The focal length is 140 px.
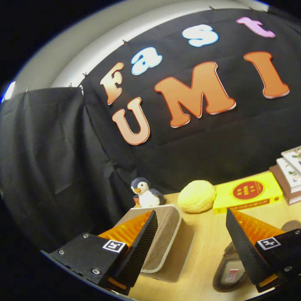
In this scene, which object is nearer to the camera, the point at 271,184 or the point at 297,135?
the point at 271,184

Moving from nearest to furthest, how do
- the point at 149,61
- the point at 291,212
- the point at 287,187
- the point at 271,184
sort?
the point at 291,212 < the point at 287,187 < the point at 271,184 < the point at 149,61

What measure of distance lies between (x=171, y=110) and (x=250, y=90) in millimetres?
418

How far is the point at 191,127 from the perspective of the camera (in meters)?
0.667

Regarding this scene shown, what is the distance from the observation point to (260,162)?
0.518 m

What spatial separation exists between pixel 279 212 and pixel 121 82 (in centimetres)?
116.5

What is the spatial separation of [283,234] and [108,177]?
1132 mm

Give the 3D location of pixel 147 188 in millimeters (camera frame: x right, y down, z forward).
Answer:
(-24, 206, 647)

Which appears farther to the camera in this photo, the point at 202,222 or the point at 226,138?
the point at 226,138

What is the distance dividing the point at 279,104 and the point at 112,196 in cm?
131.5

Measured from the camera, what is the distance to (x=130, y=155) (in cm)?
101.5

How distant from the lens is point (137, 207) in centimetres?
78.2

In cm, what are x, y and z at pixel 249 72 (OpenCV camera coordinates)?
(41.6, -44.0, 42.0)

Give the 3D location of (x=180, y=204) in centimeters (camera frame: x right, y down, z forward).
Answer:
(10.5, 24.2, 48.2)

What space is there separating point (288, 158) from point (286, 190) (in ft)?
0.546

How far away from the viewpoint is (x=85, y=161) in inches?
41.90

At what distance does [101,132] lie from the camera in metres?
1.108

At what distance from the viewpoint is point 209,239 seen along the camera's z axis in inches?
12.16

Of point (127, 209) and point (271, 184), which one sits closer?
point (271, 184)

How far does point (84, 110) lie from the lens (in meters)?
1.156

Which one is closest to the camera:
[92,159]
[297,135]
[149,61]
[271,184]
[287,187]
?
[287,187]

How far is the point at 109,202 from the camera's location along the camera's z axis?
1061 millimetres

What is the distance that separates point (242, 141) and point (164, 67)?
0.636 m
